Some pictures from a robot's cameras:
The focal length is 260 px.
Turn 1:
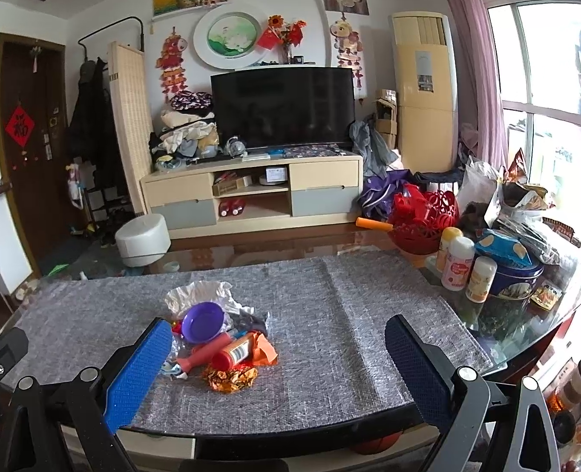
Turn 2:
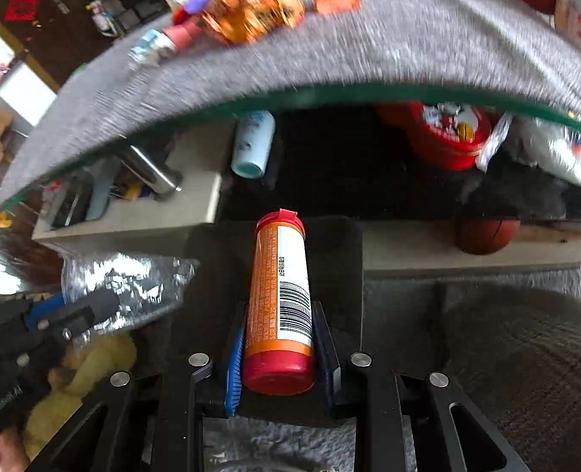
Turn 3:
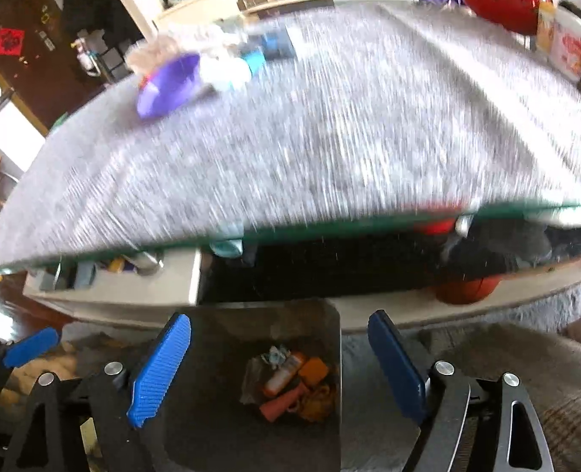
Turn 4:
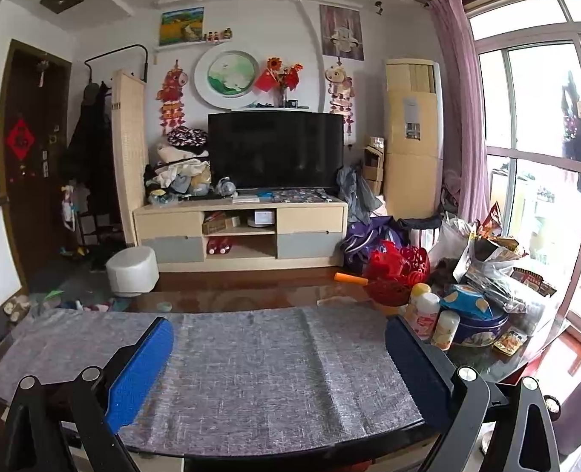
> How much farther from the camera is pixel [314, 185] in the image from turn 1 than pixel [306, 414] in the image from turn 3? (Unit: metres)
1.35 metres
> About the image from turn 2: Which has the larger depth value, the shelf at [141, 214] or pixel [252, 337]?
The shelf at [141, 214]
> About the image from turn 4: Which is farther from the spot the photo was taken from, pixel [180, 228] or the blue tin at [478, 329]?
Pixel [180, 228]
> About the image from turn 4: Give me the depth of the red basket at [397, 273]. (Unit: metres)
Roughly 0.67 metres
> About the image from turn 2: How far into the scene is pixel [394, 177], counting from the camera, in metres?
Roughly 0.28 metres
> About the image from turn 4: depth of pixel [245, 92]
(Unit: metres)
Roughly 1.94 metres
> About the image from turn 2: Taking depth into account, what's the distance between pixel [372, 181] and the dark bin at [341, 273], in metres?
Roughly 0.12 metres
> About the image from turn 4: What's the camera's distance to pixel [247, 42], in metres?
Roughly 1.81 metres
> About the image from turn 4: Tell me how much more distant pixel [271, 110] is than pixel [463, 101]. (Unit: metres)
Roughly 0.49 metres
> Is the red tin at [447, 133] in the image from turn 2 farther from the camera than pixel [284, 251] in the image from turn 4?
No
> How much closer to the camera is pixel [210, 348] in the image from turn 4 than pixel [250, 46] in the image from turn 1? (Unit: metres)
1.19 metres
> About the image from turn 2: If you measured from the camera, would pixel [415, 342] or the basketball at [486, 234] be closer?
The basketball at [486, 234]
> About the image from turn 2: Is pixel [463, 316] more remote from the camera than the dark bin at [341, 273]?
Yes
